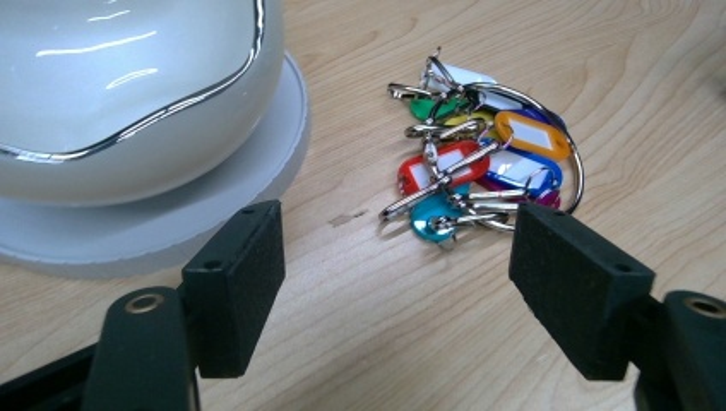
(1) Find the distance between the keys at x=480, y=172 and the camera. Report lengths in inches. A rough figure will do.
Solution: Approx. 7 in
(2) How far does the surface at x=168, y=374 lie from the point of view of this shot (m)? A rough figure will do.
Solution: Approx. 0.05 m
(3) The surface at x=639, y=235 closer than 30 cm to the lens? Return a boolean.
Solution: True
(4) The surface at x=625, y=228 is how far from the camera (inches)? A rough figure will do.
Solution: Approx. 7 in
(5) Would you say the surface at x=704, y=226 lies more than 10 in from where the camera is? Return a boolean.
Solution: False
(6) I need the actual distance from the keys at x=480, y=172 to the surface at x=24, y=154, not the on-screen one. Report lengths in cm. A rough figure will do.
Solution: Approx. 17 cm
